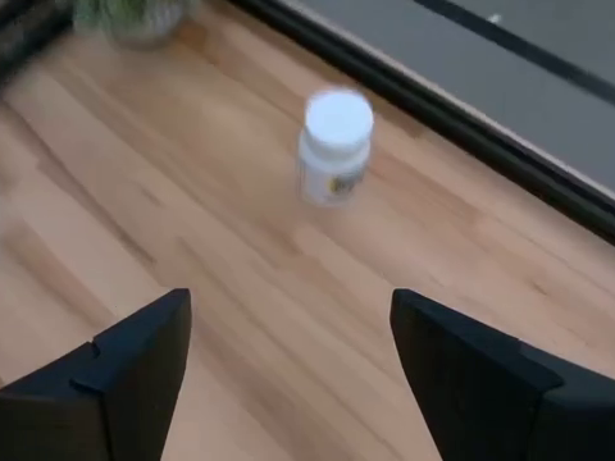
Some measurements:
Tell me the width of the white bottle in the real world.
4.6 centimetres
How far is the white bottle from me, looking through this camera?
26.1 centimetres
